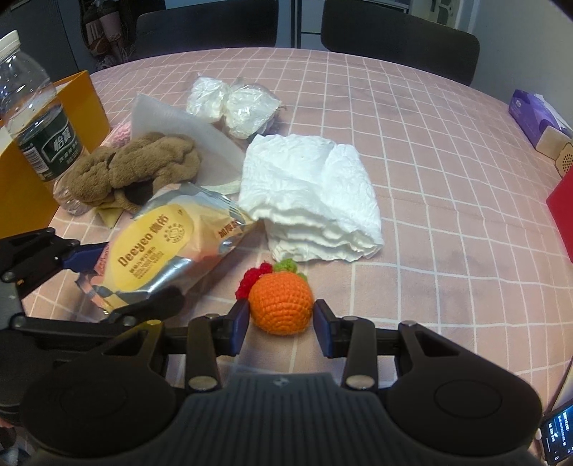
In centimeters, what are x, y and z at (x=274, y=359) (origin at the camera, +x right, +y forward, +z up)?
(-0.7, 17.5, -8.2)

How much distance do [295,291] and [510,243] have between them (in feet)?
0.862

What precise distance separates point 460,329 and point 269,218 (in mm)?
181

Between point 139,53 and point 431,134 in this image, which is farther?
point 139,53

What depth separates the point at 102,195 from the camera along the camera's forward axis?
20.5cm

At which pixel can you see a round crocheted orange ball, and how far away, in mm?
(280,303), 137 mm

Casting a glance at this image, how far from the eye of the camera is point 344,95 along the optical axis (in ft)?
1.188

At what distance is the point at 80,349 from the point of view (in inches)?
3.58

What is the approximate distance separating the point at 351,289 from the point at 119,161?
22.6cm

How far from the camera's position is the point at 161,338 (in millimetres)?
81

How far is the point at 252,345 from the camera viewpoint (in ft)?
0.591

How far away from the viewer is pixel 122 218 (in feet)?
0.787

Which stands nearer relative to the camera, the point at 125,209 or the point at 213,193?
the point at 213,193

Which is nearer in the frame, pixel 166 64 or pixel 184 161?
pixel 184 161

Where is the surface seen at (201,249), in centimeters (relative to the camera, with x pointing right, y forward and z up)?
(-5.3, 16.6, -0.5)

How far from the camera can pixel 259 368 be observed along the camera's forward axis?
0.171 m

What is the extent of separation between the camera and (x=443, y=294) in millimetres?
197

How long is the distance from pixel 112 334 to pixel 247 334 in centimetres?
10.0
